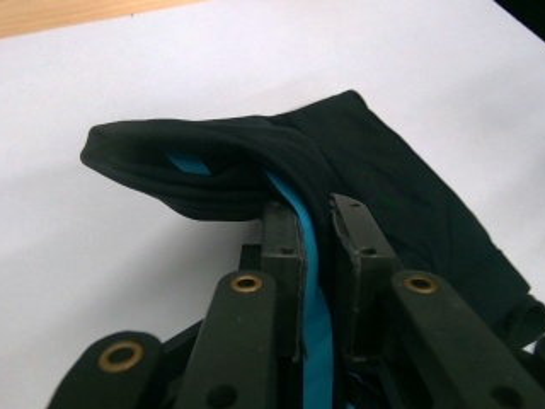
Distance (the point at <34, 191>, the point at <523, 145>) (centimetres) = 35.6
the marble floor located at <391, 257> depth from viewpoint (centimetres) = not in this picture
